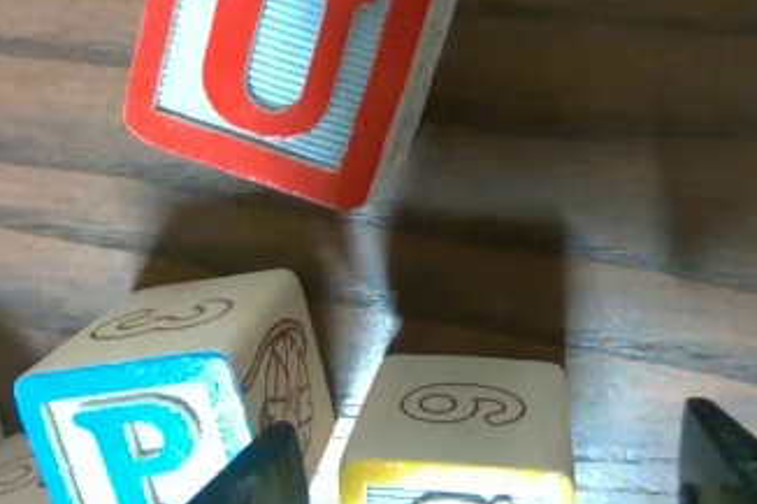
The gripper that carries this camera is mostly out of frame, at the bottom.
[request] How far must I translate sideways so my jaws align with the block located at (300, 5) in cm? Roughly is fine.
[reply] 2 cm left.
[request] What's the forward offset of the block located at (300, 5) from the fingertips along the tool axis in cm? Roughly is fine.
[reply] 1 cm.
